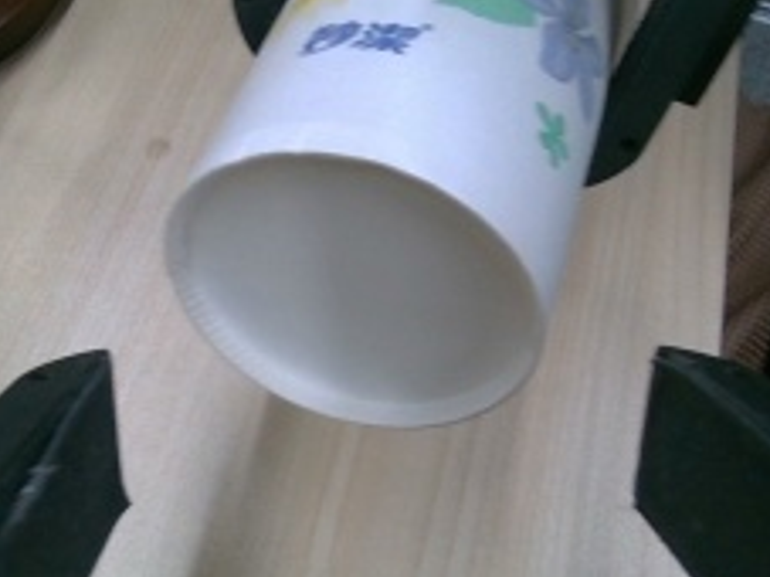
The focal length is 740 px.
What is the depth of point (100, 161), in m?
0.184
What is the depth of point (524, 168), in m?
0.090
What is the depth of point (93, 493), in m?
0.085
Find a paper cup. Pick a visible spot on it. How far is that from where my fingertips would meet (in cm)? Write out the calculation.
Where the fingertips would meet: pixel (372, 395), depth ≈ 11.4 cm
Paper cup: pixel (371, 218), depth ≈ 9.0 cm
Ahead = object depth - fingertip depth = 9.0 - 11.4 = -2.4 cm
Right of the fingertips ≈ -0.2 cm
Down from the fingertips ≈ -2.3 cm
Total distance = √(ahead² + right² + down²) = √((-2.4)² + (-0.2)² + (-2.3)²) = 3.3 cm
